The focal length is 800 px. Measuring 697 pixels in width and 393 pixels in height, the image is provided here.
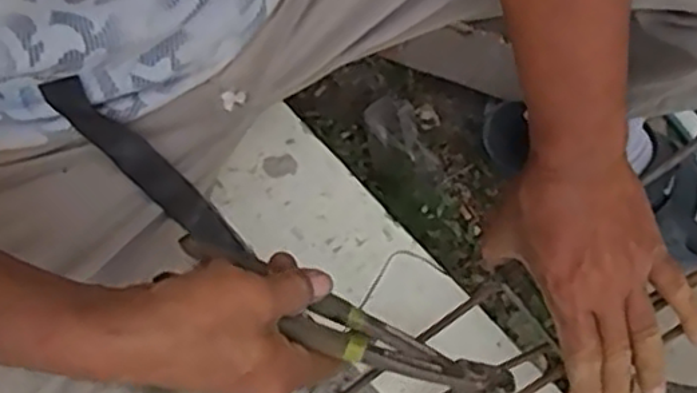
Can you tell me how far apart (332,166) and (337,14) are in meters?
0.146

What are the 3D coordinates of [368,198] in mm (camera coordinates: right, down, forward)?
(15, 1, 601)

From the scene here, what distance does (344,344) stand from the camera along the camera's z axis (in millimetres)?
467

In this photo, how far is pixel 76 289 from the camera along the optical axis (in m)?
0.417

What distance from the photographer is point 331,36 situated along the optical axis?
0.500 m

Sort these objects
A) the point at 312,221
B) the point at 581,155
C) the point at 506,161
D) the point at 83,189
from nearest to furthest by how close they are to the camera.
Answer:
the point at 581,155 → the point at 83,189 → the point at 312,221 → the point at 506,161

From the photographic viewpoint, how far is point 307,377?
46.1 cm

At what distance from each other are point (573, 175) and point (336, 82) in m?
0.514

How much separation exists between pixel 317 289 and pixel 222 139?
0.120 metres

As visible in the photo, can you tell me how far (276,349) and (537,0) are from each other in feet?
0.760

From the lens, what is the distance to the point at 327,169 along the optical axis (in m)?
0.608

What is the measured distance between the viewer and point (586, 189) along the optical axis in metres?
0.453

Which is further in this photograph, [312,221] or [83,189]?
[312,221]

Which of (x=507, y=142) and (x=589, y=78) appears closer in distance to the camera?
(x=589, y=78)

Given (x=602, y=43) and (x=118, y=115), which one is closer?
(x=602, y=43)

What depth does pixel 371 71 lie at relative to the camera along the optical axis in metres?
0.923

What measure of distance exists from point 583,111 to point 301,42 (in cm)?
17.8

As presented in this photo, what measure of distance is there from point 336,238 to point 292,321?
145mm

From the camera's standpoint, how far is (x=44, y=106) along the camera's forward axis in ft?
1.452

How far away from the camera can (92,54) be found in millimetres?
374

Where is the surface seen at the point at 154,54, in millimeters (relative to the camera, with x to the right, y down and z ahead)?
(-102, -75, 423)

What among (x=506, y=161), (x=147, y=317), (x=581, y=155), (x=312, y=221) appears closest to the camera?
(x=147, y=317)

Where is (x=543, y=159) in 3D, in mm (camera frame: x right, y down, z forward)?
(116, -22, 468)
